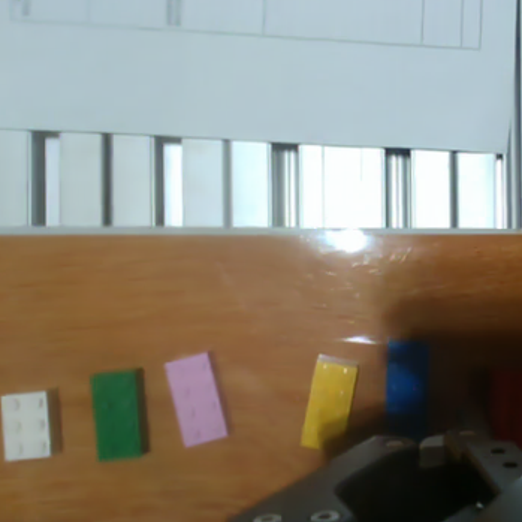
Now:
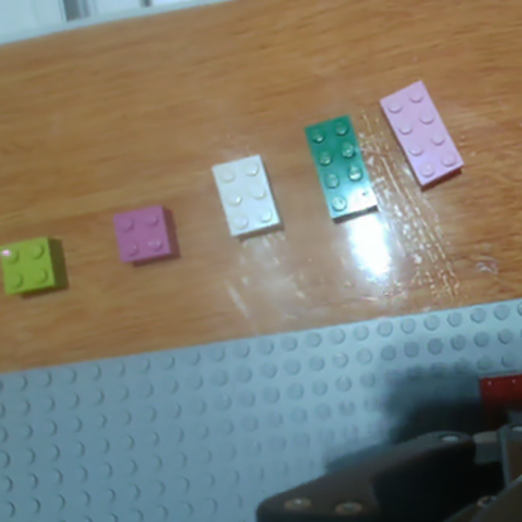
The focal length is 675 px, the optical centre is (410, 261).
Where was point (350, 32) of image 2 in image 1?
[161, 284]
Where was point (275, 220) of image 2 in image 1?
[48, 453]
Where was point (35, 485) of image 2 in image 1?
out of view
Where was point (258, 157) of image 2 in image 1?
[44, 394]
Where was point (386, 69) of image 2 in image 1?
[186, 325]
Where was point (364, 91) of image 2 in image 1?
[161, 341]
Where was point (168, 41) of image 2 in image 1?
out of view
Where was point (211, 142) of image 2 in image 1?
[12, 361]
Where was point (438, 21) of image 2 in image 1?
[244, 291]
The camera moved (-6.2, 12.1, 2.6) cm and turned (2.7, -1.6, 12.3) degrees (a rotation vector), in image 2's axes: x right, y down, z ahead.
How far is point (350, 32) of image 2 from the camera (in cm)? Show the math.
In image 1: (161, 284)
Lens distortion: small
Without the rotation = (161, 284) rotated by (-2.7, 1.6, -12.3) degrees = (195, 366)
Parallax in y = 366 - 32 = 334 px
Pixels from centre = 366 - 261 = 105 px
Depth = (focal length * move down - pixels from centre * move ahead) / parallax = (675 * 12.1 - 105 * 2.6) / 334 = (8167.5 - 273) / 334 = 7894.5 / 334 = 23.6 cm
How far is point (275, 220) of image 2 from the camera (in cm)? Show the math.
In image 1: (48, 453)
Lens distortion: small
Without the rotation = (48, 453) rotated by (-2.7, 1.6, -12.3) degrees = (118, 556)
Parallax in y = 556 - 220 = 336 px
Pixels from centre = 556 - 261 = 295 px
Depth = (focal length * move down - pixels from centre * move ahead) / parallax = (675 * 12.1 - 295 * 2.6) / 336 = (8167.5 - 767) / 336 = 7400.5 / 336 = 22.0 cm
